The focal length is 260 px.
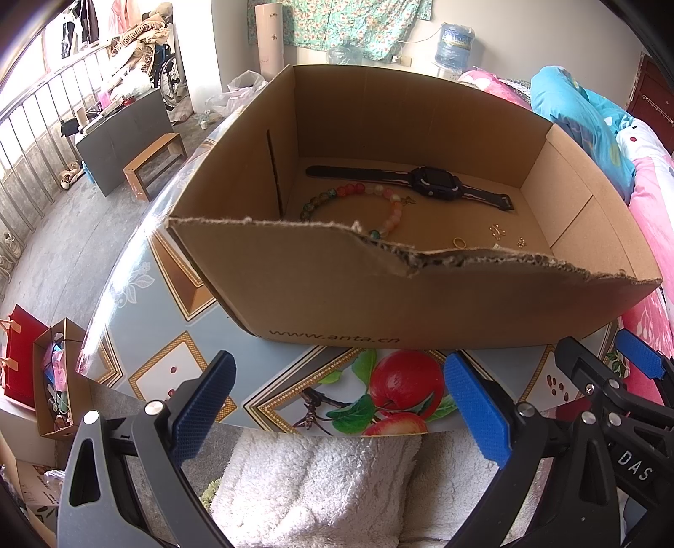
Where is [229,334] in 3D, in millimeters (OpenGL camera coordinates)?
(-75, -35, -167)

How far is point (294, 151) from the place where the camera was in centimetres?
24.0

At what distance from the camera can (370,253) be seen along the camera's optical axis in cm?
7.2

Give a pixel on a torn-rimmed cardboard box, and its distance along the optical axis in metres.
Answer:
(421, 303), 0.100 metres

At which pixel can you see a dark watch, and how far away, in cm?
[434,182], 23.5 cm

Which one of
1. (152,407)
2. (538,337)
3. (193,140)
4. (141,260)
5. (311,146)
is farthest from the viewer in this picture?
(193,140)

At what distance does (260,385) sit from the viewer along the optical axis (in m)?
0.152

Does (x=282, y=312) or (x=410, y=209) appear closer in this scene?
(x=282, y=312)

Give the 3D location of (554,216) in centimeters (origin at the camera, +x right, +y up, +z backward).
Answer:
(24.6, 7.6, -20.9)

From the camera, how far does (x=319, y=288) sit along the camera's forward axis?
0.094m

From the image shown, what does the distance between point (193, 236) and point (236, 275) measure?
0.078 ft

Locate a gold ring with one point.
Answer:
(459, 242)

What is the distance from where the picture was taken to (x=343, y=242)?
68 mm

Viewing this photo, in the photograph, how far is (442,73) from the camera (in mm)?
1310

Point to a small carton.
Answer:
(55, 379)

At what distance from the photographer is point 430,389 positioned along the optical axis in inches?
6.05

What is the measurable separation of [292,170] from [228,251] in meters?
0.195

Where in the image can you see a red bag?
(20, 354)

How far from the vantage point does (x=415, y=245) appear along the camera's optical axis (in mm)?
211

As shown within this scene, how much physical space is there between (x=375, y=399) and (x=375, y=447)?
38 millimetres

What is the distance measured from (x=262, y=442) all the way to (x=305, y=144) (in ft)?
0.950

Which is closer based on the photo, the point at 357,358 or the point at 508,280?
the point at 508,280

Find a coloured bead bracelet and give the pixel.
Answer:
[357,190]
